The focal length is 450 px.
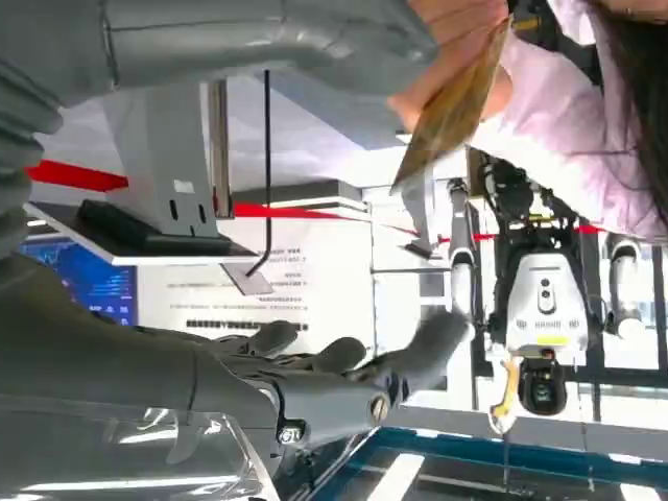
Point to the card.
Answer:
(455, 99)

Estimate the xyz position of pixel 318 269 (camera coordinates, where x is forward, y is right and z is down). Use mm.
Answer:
(5782, -193, 249)

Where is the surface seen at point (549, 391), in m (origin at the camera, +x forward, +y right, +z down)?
(1.701, 0.814, 0.536)

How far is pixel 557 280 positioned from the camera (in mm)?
1612

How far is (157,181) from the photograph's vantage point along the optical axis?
1016 millimetres

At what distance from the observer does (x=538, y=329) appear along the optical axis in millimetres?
1624

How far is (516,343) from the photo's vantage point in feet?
5.42

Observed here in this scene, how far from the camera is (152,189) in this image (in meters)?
1.01

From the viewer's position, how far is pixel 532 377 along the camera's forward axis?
1.70 metres

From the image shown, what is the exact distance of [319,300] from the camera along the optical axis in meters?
5.78

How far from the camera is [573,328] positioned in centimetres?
160.7
